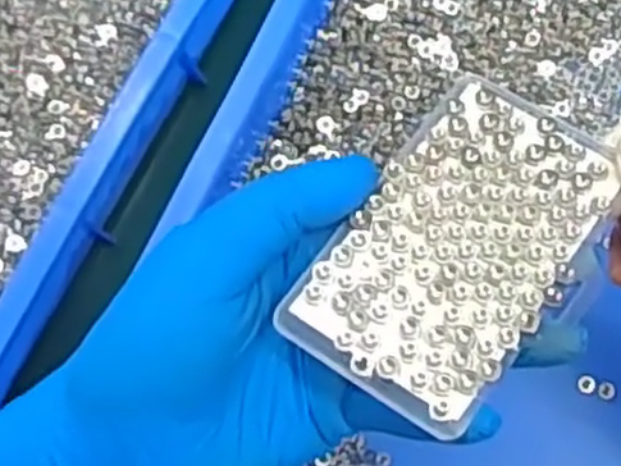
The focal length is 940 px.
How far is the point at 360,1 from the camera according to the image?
0.418 m

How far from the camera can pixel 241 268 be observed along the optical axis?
255 mm

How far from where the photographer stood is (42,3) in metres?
0.445

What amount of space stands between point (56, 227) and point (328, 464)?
140 millimetres

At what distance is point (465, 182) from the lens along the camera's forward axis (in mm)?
264

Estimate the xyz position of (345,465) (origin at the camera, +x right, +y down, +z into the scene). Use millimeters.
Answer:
(14, 93, 378)

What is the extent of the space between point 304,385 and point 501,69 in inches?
7.65

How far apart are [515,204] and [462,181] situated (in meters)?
0.016

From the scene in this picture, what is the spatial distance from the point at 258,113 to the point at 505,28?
0.373 feet

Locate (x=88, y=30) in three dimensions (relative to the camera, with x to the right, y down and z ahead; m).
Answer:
(-0.095, -0.089, 0.437)

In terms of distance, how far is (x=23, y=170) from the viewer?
422 millimetres

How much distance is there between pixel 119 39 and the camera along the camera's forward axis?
1.422 feet

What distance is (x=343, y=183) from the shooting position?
262 mm

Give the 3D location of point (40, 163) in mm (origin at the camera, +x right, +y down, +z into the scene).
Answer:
(-112, -29, 422)

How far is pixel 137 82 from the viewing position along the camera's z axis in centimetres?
39.4

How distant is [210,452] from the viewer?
0.267m

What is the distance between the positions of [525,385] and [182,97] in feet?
0.656
